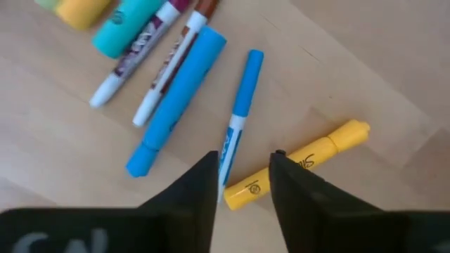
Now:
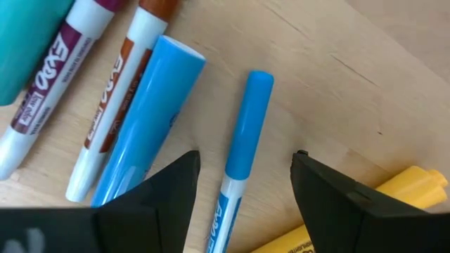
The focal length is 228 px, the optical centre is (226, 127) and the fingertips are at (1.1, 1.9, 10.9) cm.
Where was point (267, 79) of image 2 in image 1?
[260, 55]
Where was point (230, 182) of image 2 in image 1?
[235, 118]
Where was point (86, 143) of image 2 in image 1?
[152, 86]
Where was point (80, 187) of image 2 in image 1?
[144, 116]
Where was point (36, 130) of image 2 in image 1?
[125, 76]
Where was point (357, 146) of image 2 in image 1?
[316, 105]
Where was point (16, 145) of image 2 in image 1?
[113, 84]
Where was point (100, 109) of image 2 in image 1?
[164, 65]
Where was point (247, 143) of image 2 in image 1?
[246, 92]
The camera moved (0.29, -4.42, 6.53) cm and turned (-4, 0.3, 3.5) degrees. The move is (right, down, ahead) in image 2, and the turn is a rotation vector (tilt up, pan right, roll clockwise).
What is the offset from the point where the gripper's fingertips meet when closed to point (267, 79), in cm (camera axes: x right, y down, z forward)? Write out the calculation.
Same point in image 1: (260, 55)
Lens distortion: small
Without the rotation = (260, 55) rotated by (4, -0.3, -3.5) degrees = (255, 35)
Parallax in y = 35 − 79 = -44 px
Pixels from centre = 35 − 127 = -92 px
Depth = (focal length × move down − pixels from centre × move ahead) / parallax = (228 × (-4.42) − (-92) × 6.53) / (-44) = (-1007.76 − (-600.76)) / (-44) = -407 / (-44) = 9.2 cm
Right of the camera = (x − centre x) × depth / focal length = (267 − 226) × 9.2 / 228 = 1.7 cm
Down from the camera = (y − centre y) × depth / focal length = (79 − 127) × 9.2 / 228 = -1.9 cm
Offset = (right, down, depth) − fingertips = (1.7, -1.9, 9.2) − (1.1, 1.9, 10.9) = (0.6, -3.8, -1.7) cm
Between the fingers? no
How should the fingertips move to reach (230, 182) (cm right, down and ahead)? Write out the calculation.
Same point in image 1: (235, 118)
Lens distortion: small
Without the rotation = (235, 118) rotated by (4, -0.3, -3.5) degrees = (233, 102)
Parallax in y = 102 − 182 = -80 px
Pixels from centre = 102 − 127 = -25 px
Depth = (focal length × move down − pixels from centre × move ahead) / parallax = (228 × (-4.42) − (-25) × 6.53) / (-80) = (-1007.76 − (-163.25)) / (-80) = -844.51 / (-80) = 10.6 cm
Right of the camera = (x − centre x) × depth / focal length = (230 − 226) × 10.6 / 228 = 0.2 cm
Down from the camera = (y − centre y) × depth / focal length = (182 − 127) × 10.6 / 228 = 2.6 cm
Offset = (right, down, depth) − fingertips = (0.2, 2.6, 10.6) − (1.1, 1.9, 10.9) = (-0.9, 0.7, -0.3) cm
Between the fingers? yes
